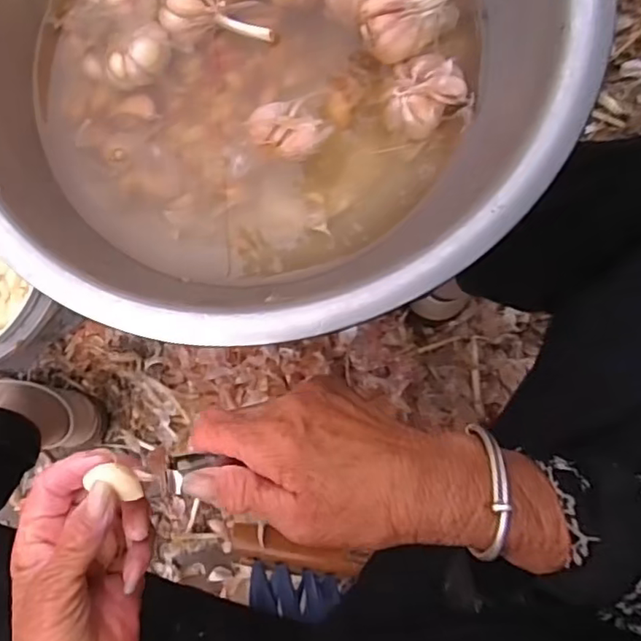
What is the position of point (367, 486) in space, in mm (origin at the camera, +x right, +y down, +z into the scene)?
(17, 75, 281)

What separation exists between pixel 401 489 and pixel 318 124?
0.810 ft

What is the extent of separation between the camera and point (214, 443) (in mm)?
294

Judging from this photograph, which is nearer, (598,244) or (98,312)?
(98,312)

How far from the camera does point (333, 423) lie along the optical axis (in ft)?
0.975

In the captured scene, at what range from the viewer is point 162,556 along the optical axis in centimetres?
76.6

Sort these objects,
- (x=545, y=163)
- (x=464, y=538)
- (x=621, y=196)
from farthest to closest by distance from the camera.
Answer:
(x=621, y=196) > (x=545, y=163) > (x=464, y=538)

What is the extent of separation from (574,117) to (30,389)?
639mm

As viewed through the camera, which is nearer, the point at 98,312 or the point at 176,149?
the point at 98,312

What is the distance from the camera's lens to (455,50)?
42.4cm

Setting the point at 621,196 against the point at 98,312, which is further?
the point at 621,196

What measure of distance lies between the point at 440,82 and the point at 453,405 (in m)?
0.449

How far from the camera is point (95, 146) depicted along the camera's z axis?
40.6 cm

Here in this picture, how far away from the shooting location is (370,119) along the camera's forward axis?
416mm

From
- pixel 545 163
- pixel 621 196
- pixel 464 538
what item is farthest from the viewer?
pixel 621 196

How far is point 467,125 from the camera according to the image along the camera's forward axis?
40.7cm

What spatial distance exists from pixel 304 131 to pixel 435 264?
153 mm

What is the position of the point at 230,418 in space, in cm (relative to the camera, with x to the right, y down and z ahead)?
(-5.0, 5.0, 30.1)

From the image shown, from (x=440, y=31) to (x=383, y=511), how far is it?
0.315m

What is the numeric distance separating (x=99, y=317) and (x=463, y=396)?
551 mm

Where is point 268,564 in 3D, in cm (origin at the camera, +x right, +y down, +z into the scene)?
(-4.8, 19.8, 48.5)

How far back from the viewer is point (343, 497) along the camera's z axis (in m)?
0.279

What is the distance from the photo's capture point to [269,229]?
0.414 m
